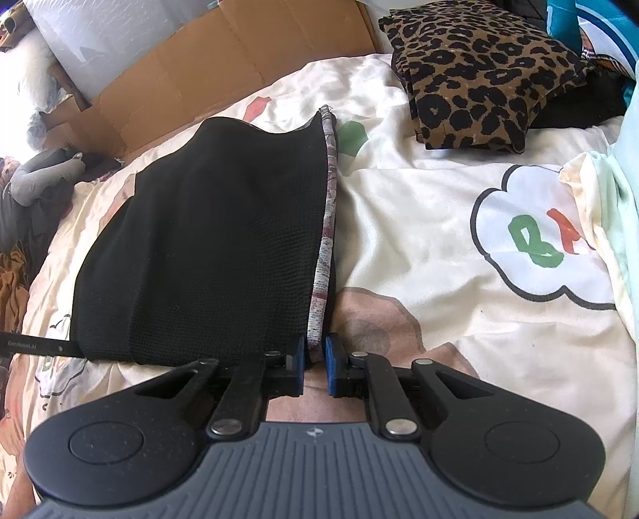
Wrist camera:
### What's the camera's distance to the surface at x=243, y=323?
0.175 meters.

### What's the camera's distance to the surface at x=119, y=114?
0.602 meters.

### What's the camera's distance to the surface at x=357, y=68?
0.360 meters.

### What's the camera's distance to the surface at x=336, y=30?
0.380 meters.

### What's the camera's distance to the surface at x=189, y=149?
0.296 meters.

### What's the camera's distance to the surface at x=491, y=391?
0.065 meters.

